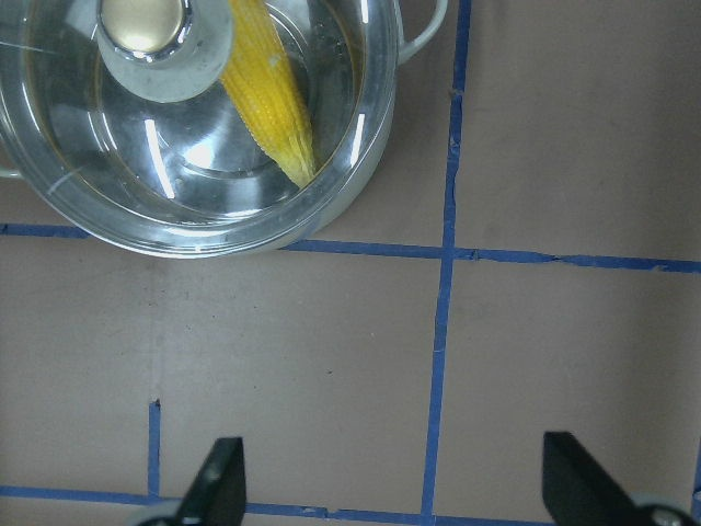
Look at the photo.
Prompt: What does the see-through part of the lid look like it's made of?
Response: It seems to be made of clear glass.

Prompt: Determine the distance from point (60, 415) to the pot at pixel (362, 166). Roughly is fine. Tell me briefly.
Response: Approximately 0.36 metres.

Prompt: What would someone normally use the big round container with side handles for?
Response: Cooking food

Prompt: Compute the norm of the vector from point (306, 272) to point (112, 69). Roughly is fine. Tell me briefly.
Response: Around 0.22 metres, point to point.

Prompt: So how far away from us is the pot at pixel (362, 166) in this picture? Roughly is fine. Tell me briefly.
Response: Approximately 0.30 metres.

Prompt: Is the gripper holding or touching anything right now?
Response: No, the gripper's fingers are open with nothing between them.

